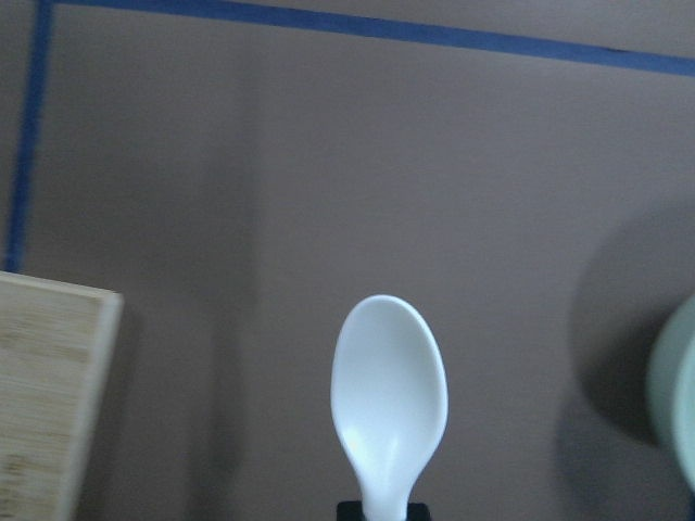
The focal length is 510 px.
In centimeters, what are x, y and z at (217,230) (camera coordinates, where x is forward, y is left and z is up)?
(26.8, 6.9, 1.7)

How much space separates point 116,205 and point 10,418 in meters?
0.117

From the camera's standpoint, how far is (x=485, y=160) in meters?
0.276

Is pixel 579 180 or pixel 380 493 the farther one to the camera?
pixel 579 180

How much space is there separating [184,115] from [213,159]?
27 mm

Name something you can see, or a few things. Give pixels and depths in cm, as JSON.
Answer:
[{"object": "scoop", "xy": [389, 391], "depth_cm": 15.8}]

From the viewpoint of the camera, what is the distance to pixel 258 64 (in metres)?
0.266

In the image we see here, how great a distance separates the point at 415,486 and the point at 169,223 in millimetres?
196

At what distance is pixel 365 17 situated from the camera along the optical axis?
0.269 meters

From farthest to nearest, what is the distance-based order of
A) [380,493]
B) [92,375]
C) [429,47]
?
[429,47] → [92,375] → [380,493]

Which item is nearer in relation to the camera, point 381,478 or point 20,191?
point 381,478

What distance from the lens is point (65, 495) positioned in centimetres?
25.1

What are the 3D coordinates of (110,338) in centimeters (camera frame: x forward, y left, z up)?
(25.5, 12.0, -3.8)

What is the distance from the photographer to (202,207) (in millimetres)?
267

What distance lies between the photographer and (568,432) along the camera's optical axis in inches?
11.25

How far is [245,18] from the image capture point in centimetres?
26.4

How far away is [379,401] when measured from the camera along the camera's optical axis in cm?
15.7

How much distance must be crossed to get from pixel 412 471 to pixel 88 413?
7.19 inches
